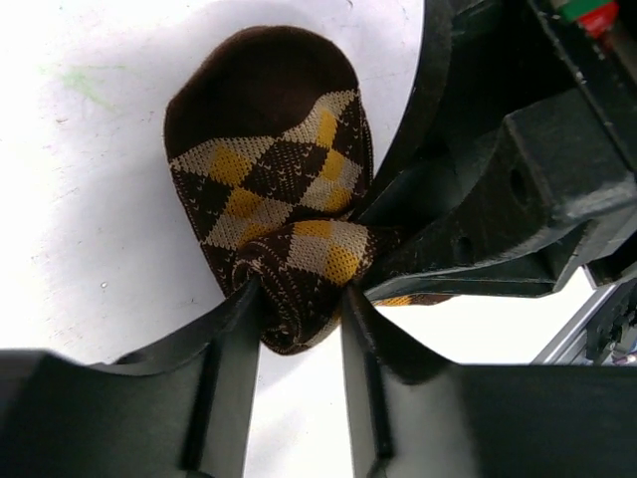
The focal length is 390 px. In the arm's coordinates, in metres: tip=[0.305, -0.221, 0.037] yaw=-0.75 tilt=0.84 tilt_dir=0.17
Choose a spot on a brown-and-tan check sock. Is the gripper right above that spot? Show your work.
Brown-and-tan check sock: at (269, 139)
Where the gripper would land: (301, 287)
Offset right in the picture ~ -0.007 m
Offset up in the picture ~ 0.055 m
Picture right, in the arm's axes = (cos(yaw), sin(yaw)) = (cos(-0.75), sin(-0.75)) = (0.732, -0.682)
Picture up, in the arm's axes = (-sin(yaw), cos(yaw)) = (0.682, 0.732)
Move = offset right * picture right + offset up * picture up = -0.007 * (0.732, -0.682) + 0.055 * (0.682, 0.732) = (0.032, 0.045) m
Goal = tip + move = (0.305, -0.221) + (0.032, 0.045) = (0.337, -0.176) m
Length of the move = sqrt(0.032**2 + 0.045**2) = 0.055 m
Lined up (within 0.02 m)? 0.055 >= 0.02, so no
